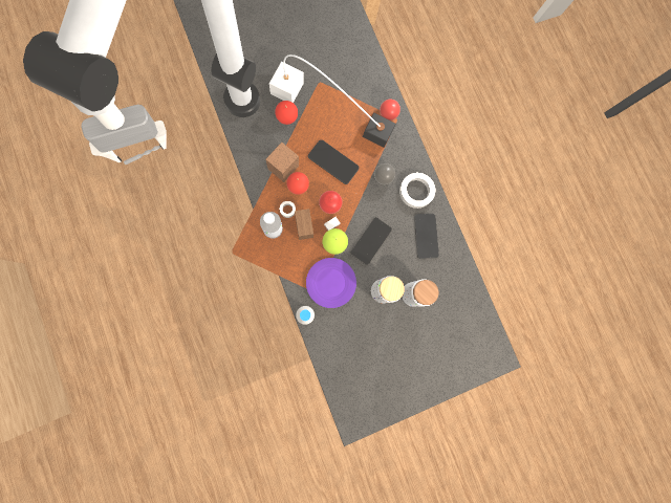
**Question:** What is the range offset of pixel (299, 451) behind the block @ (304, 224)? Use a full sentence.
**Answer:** Behind the block @ (304, 224), at a greater camera distance, sits pixel (299, 451), by 0.80 meters.

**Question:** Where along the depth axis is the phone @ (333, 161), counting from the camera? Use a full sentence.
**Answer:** Seen from the camera, the phone @ (333, 161) lies at a depth of 1.34 meters.

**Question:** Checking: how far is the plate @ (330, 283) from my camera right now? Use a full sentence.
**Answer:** Looking through the camera, the plate @ (330, 283) is about 1.29 meters away.

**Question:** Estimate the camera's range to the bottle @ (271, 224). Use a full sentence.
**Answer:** The camera is separated from the bottle @ (271, 224) by 1.17 meters.

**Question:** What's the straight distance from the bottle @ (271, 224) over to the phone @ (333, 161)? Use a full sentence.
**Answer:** From the bottle @ (271, 224) to the phone @ (333, 161) it is 0.33 meters.

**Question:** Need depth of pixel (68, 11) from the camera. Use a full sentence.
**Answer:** The depth at pixel (68, 11) is 0.61 meters.

